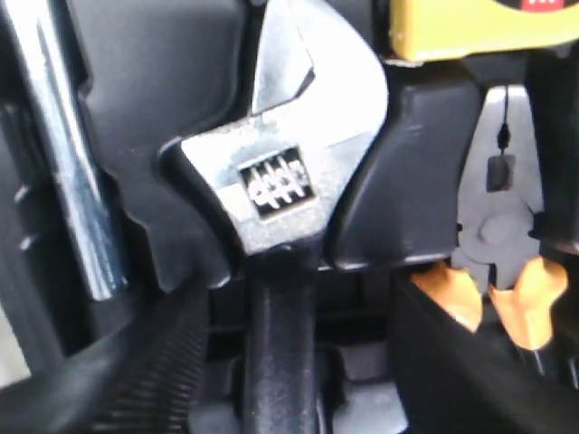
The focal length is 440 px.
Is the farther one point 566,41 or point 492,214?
point 492,214

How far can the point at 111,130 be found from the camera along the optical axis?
11.0 centimetres

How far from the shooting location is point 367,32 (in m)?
0.109

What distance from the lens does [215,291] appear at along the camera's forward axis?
149 millimetres

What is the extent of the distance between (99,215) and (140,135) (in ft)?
0.086

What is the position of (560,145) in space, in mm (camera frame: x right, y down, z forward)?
(72, -14, 120)

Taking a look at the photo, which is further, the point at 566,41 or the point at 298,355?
the point at 298,355

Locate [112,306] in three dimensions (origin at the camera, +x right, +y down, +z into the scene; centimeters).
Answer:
(-5.0, 3.1, 12.8)

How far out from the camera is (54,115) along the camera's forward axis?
10.8cm

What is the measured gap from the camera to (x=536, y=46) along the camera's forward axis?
102 millimetres

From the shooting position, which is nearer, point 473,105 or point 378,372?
point 473,105

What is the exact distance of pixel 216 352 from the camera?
149 mm

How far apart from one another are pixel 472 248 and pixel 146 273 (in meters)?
0.098

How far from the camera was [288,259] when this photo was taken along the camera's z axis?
124 mm

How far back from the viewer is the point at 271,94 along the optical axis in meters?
0.109

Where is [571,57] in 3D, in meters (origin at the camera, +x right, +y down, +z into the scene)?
(0.068, -0.034, 0.108)

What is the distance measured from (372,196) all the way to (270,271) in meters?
0.035

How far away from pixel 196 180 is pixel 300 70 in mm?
39

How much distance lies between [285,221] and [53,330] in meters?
0.070

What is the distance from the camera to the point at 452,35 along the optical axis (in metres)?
0.100

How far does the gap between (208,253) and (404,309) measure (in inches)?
2.15
